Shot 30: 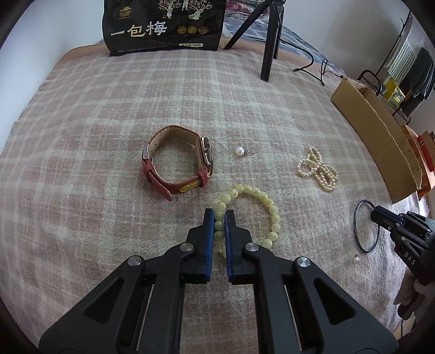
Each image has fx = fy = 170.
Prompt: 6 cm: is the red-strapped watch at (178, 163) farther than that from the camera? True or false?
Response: True

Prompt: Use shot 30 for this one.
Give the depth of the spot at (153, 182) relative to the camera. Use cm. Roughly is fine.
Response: 12 cm

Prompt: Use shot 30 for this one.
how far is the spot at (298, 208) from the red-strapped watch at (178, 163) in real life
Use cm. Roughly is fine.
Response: 12 cm

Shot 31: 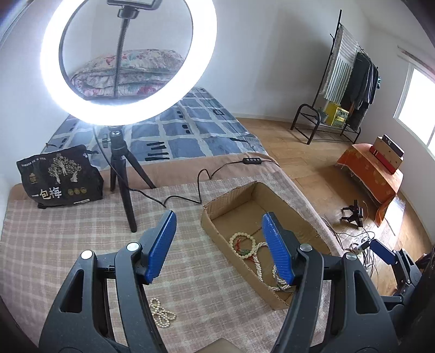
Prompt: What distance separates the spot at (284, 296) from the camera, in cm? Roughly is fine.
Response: 24 cm

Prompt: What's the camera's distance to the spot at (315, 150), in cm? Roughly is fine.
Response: 155 cm

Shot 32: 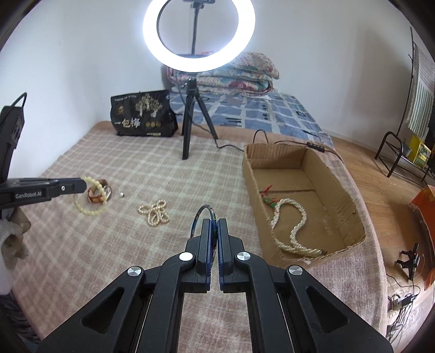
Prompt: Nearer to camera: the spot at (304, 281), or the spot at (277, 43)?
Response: The spot at (304, 281)

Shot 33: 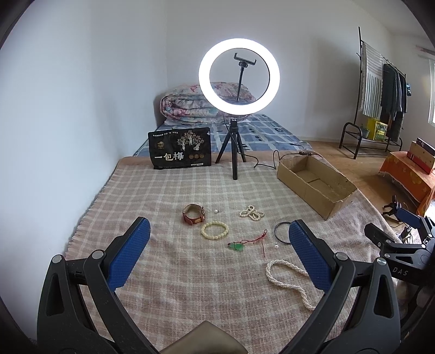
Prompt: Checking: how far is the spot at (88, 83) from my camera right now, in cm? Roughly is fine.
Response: 38 cm

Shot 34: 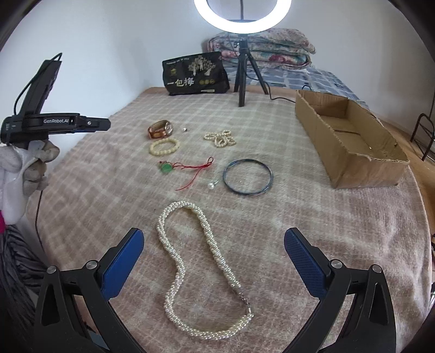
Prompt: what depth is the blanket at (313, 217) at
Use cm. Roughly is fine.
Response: 17 cm

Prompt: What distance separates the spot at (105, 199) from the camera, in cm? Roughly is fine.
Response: 24 cm

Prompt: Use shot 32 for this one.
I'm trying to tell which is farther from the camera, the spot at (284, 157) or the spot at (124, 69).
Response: The spot at (124, 69)

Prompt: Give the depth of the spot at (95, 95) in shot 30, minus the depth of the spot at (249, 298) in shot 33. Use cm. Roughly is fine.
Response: -7 cm

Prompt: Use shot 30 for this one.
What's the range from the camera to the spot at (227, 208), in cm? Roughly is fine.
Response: 13 cm

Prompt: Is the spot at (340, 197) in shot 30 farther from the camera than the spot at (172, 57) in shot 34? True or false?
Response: False

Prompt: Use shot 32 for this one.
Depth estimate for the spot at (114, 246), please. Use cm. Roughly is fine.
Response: 22 cm

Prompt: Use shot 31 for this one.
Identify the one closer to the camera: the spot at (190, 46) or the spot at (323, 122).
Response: The spot at (190, 46)

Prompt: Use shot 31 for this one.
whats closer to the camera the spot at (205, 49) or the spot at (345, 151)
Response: The spot at (205, 49)

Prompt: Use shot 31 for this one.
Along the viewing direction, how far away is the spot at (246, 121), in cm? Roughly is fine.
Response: 170 cm

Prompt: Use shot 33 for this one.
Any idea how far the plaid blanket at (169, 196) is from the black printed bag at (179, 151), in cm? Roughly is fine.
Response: 20 cm

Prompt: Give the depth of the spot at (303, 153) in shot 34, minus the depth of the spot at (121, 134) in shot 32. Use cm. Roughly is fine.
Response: -27 cm

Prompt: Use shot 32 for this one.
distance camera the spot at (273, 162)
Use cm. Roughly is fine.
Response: 37 cm

